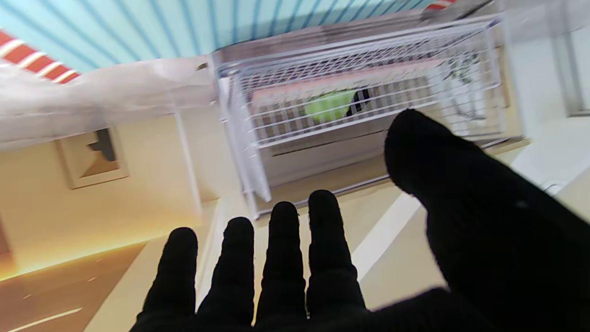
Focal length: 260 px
Could you estimate how far the surface at (x=548, y=12) is from the camera? Round it.
0.38 metres.

What's the depth of the surface at (x=546, y=154) in this frame? Round it.
0.73 metres.

Tell me the distance from the viewpoint to the surface at (x=550, y=117). Round it.
0.75 metres.

Could you estimate how far the surface at (x=557, y=107) is from the camera? Round it.
0.75 metres.

Distance of the surface at (x=317, y=173) from camera < 0.9 metres? Yes or no?
Yes.

Give me the depth of the surface at (x=77, y=202). Round it.
0.44 metres.

What is the depth value of the surface at (x=151, y=242)? Round it.
0.47 metres.

